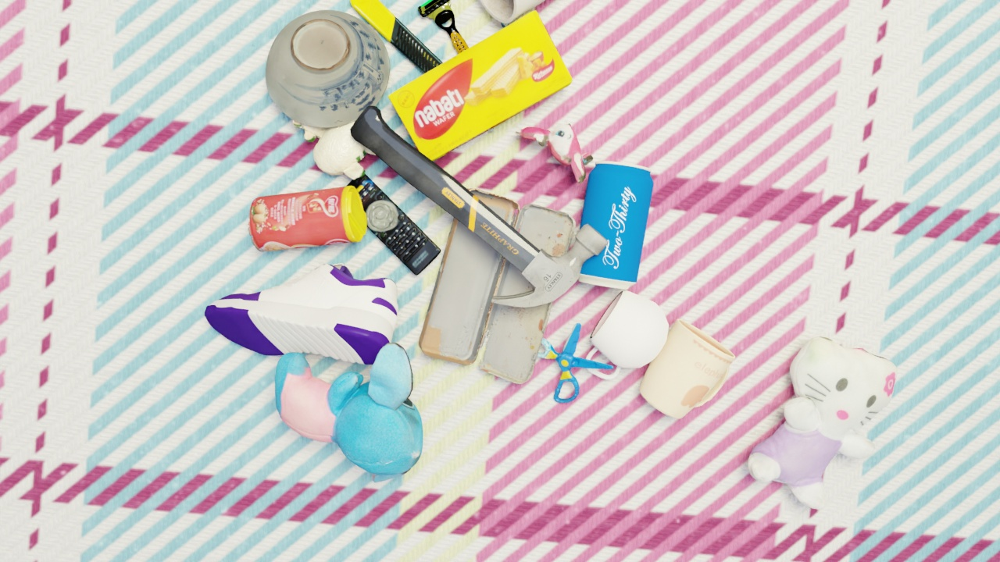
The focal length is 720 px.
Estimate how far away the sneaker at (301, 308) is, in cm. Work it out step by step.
Edges: (206, 308), (396, 326)
Actual span parallel to the image plane ~ 22.7 cm
Span in pixels = sqrt((396 - 206)**2 + (326 - 308)**2) = 191 px
Depth = focal length * actual span / span in pixels = 720 * 22.7 / 191 = 85.6 cm
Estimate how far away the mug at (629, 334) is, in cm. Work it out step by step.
Edges: (653, 301), (610, 362)
Actual span parallel to the image plane ~ 9.2 cm
Span in pixels = sqrt((653 - 610)**2 + (362 - 301)**2) = 75 px
Depth = focal length * actual span / span in pixels = 720 * 9.2 / 75 = 88.3 cm
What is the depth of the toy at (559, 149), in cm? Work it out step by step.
Edges: (522, 129), (586, 178)
Actual span parallel to the image plane ~ 9.8 cm
Span in pixels = sqrt((586 - 522)**2 + (178 - 129)**2) = 81 px
Depth = focal length * actual span / span in pixels = 720 * 9.8 / 81 = 87.1 cm
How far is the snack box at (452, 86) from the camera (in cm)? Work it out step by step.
Edges: (405, 129), (554, 45)
Actual span parallel to the image plane ~ 20.3 cm
Span in pixels = sqrt((554 - 405)**2 + (129 - 45)**2) = 171 px
Depth = focal length * actual span / span in pixels = 720 * 20.3 / 171 = 85.5 cm
